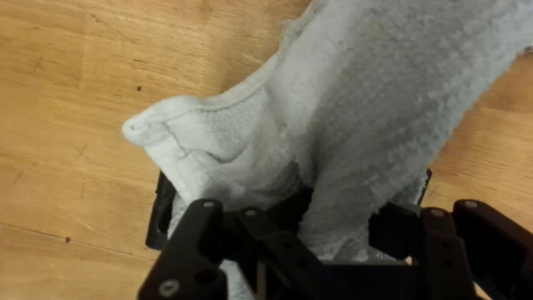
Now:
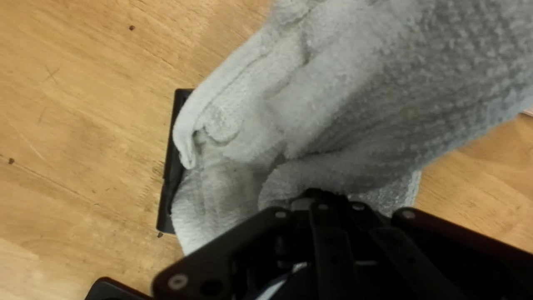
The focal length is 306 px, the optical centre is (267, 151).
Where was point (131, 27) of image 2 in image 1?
[139, 88]
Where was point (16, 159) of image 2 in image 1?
[71, 237]
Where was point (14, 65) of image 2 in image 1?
[48, 153]
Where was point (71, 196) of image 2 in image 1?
[127, 258]
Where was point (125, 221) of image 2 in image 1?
hidden
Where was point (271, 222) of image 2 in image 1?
on the gripper
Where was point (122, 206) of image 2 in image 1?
hidden
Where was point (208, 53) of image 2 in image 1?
[215, 90]
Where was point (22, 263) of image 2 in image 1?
out of view
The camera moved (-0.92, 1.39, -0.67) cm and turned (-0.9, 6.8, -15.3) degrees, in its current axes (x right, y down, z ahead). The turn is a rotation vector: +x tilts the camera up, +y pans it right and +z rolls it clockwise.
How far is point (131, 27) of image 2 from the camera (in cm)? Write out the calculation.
Same point in image 1: (139, 88)
Lens distortion: small
Corrected for the turn = (139, 88) rotated by (0.9, -6.8, 15.3) degrees = (117, 41)
Disparity in x = 117 - 131 = -14 px
Pixels from centre = 117 - 267 = -150 px
Depth = (focal length * move right - pixels from centre * move ahead) / disparity = (306 * (-0.92) - (-150) * (-0.67)) / (-14) = (-281.52 - 100.5) / (-14) = -382.02 / (-14) = 27.3 cm
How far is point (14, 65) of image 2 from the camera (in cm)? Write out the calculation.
Same point in image 1: (48, 153)
Lens distortion: small
Corrected for the turn = (48, 153) rotated by (0.9, -6.8, 15.3) degrees = (-3, 79)
Disparity in x = -3 - 14 = -17 px
Pixels from centre = -3 - 267 = -270 px
Depth = (focal length * move right - pixels from centre * move ahead) / disparity = (306 * (-0.92) - (-270) * (-0.67)) / (-17) = (-281.52 - 180.9) / (-17) = -462.42 / (-17) = 27.2 cm
